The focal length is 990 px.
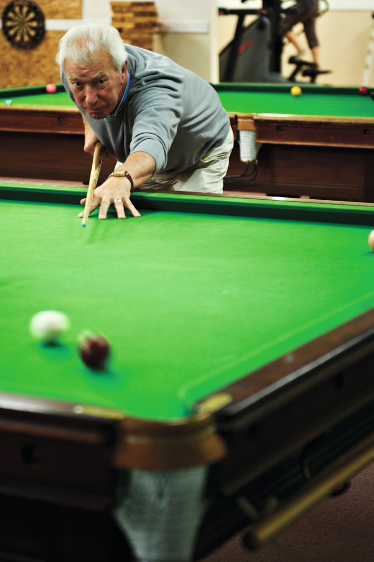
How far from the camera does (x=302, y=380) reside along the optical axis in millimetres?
1329

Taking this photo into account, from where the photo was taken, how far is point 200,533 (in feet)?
4.16

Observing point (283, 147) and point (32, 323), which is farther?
point (283, 147)

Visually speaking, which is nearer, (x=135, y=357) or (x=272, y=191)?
(x=135, y=357)

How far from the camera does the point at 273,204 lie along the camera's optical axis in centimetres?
260

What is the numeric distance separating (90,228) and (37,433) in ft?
4.39

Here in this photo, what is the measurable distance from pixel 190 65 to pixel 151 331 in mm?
7622

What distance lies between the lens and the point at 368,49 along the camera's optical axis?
11375 mm

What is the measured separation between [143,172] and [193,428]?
169cm

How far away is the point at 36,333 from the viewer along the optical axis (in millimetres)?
1456

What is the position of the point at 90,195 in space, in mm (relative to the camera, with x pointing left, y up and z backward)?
(257, 228, -2642)

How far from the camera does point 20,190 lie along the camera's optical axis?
9.38 feet

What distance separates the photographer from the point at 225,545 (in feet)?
8.16

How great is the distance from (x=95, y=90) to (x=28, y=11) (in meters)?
6.92

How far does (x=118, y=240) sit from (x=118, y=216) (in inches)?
11.6

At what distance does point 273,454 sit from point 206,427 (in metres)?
0.25

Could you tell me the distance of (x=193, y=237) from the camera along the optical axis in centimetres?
235

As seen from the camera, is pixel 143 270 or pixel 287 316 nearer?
pixel 287 316

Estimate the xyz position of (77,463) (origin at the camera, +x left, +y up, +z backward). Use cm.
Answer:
(13, -21, -116)

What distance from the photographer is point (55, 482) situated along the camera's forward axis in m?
1.18

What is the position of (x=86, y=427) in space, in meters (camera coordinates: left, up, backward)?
(0.11, -0.17, -1.12)

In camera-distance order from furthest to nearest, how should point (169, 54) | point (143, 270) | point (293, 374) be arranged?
point (169, 54) → point (143, 270) → point (293, 374)

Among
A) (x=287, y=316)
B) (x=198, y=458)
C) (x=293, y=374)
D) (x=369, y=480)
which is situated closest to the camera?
(x=198, y=458)
